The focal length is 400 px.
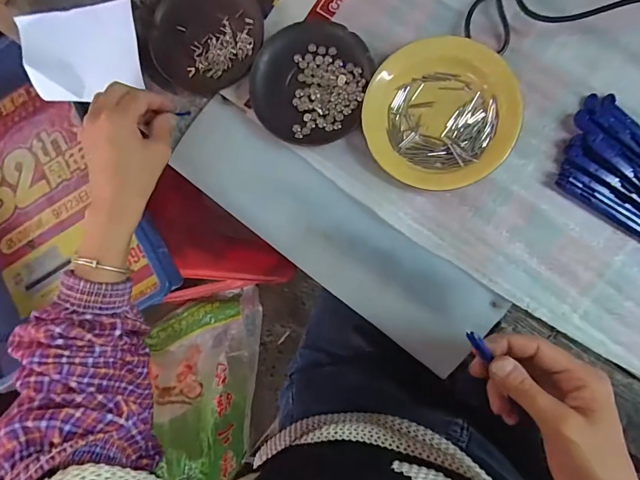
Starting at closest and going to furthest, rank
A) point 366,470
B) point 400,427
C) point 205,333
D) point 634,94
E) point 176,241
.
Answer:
point 366,470 → point 634,94 → point 400,427 → point 176,241 → point 205,333

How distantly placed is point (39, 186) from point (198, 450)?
55.7cm

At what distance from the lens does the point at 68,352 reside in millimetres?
322

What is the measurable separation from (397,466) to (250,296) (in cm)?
62.2

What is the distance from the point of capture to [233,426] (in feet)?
2.696

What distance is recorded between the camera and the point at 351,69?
37.4cm

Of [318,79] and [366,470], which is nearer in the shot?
[366,470]

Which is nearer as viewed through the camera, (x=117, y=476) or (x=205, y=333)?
(x=117, y=476)

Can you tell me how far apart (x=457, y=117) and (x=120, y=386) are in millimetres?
395

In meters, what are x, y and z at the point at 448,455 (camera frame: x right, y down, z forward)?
(0.122, 0.205, 0.378)

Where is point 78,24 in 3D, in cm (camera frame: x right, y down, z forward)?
(-24.4, -21.8, 40.1)

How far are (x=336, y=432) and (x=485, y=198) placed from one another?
0.884 ft

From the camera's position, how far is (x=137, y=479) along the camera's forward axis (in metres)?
0.271

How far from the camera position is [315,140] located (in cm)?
37.8

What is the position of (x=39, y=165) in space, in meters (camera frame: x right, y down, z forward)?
(-0.427, -0.113, 0.603)

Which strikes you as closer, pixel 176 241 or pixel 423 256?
pixel 423 256

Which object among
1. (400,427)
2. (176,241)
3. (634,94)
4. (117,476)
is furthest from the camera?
(176,241)

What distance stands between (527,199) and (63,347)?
1.349 ft

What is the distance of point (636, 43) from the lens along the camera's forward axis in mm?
353

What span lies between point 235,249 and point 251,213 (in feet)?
1.177

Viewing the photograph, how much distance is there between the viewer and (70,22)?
15.82 inches

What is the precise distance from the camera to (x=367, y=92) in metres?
0.361

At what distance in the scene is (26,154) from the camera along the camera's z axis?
0.614m
